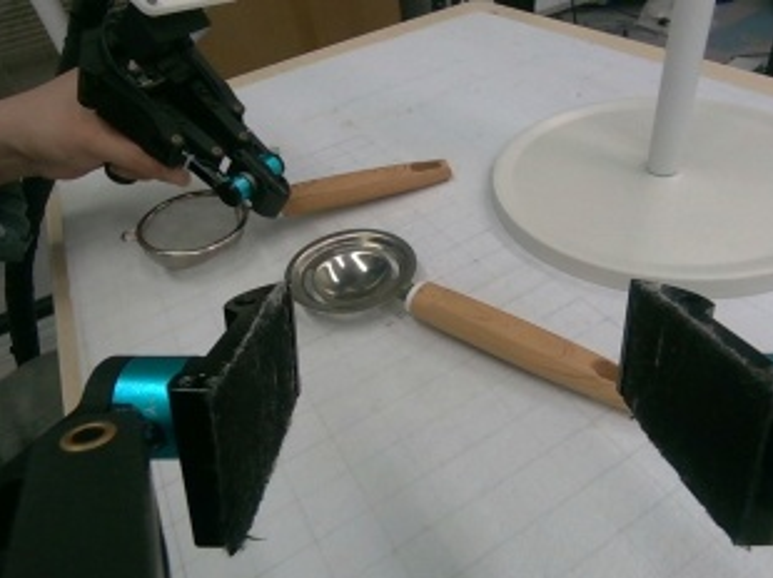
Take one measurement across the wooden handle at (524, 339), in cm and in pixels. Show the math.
Real span ≈ 1.9 cm
Endpoints: (514, 362), (531, 323)
Span in pixels = √((531 - 514)² + (362 - 323)²) = 43 px
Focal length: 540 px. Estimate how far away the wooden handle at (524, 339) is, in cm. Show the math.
Depth = focal length × real span / span in pixels = 540 × 1.9 / 43 = 23.9 cm
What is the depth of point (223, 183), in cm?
31.3
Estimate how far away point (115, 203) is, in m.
0.426
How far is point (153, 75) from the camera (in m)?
0.305
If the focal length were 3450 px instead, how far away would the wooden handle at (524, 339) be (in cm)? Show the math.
Depth = focal length × real span / span in pixels = 3450 × 1.9 / 43 = 152.4 cm
